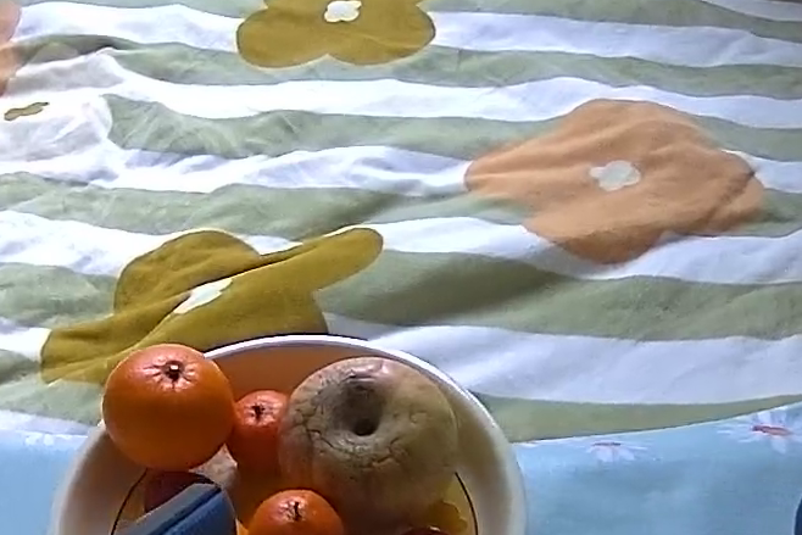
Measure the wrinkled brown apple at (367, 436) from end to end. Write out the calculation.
True span ~ 7.0 cm
Edges: (298, 387), (443, 489)
Span in the image = sqrt((443 - 298)**2 + (489 - 387)**2) = 177 px
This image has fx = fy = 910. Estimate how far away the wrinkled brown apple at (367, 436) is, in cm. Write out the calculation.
Distance from the camera = focal length * true span / span in the image = 910 * 7.0 / 177 = 36.0 cm
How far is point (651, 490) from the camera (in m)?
0.400
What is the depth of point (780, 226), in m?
0.834
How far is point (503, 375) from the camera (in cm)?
69.8
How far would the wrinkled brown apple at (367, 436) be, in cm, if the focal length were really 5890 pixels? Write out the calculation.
Distance from the camera = focal length * true span / span in the image = 5890 * 7.0 / 177 = 232.9 cm
